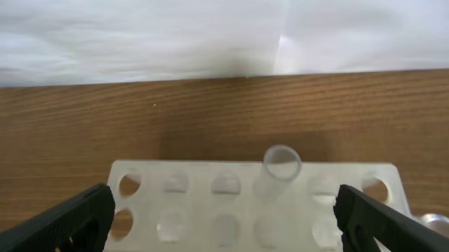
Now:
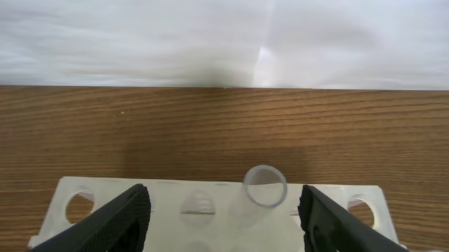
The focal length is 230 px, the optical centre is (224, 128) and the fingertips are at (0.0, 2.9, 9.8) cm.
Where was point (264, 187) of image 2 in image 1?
[283, 165]
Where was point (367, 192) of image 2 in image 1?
[382, 170]
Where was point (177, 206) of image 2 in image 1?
[208, 184]
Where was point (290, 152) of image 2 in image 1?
[312, 137]
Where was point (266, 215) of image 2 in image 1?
[285, 189]
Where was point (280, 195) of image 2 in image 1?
[295, 170]
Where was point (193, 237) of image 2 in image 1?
[222, 211]
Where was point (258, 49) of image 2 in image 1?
[278, 38]
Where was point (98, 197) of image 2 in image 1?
[144, 177]
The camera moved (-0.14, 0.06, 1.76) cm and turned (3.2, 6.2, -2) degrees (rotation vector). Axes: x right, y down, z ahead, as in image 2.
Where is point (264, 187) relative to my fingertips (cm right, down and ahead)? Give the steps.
In image 1: (283, 165)
Lens distortion: small
With the camera's turn undone = (283, 165) rotated by (-3.2, -6.2, 2) degrees = (256, 179)
Disparity in x = 256 - 264 = -8 px, too small to triangulate
Depth ≈ 12.6 cm
Right of the camera = (x - centre x) × depth / focal length = (264 - 224) × 12.6 / 230 = 2.2 cm
Down from the camera = (y - centre y) × depth / focal length = (187 - 128) × 12.6 / 230 = 3.2 cm
From the fingertips = (right, down, depth) - fingertips = (2.2, 3.2, 12.6) - (0.0, 2.9, 9.8) = (2.2, 0.3, 2.8) cm
Between the fingers? no
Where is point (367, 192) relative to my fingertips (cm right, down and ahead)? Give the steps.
In image 1: (382, 170)
Lens distortion: small
With the camera's turn undone = (382, 170) rotated by (-3.2, -6.2, 2) degrees = (348, 185)
Disparity in x = 348 - 367 = -19 px
Pixels from centre = 348 - 224 = 124 px
Depth = (focal length × move right - pixels from centre × move ahead) / disparity = (230 × (-0.14) - 124 × 1.76) / (-19) = (-32.2 - 218.24) / (-19) = -250.44 / (-19) = 13.2 cm
Right of the camera = (x - centre x) × depth / focal length = (367 - 224) × 13.2 / 230 = 8.2 cm
Down from the camera = (y - centre y) × depth / focal length = (192 - 128) × 13.2 / 230 = 3.7 cm
From the fingertips = (right, down, depth) - fingertips = (8.2, 3.7, 13.2) - (0.0, 2.9, 9.8) = (8.2, 0.8, 3.4) cm
Between the fingers? no
